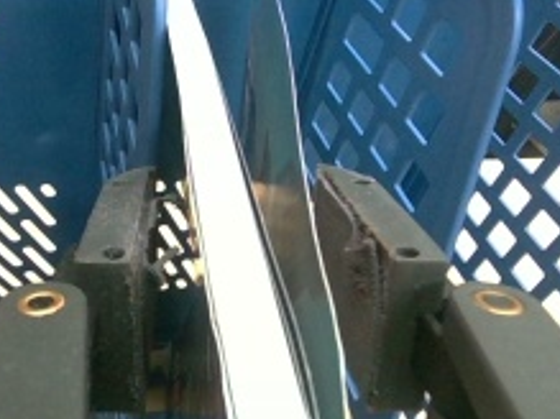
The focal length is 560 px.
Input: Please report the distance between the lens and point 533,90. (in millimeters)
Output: 254
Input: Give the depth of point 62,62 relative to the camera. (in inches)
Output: 7.3
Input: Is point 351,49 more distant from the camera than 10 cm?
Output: yes
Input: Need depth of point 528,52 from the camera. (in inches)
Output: 9.2
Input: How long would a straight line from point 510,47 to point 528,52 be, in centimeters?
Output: 11.2
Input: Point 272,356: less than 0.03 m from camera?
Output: no
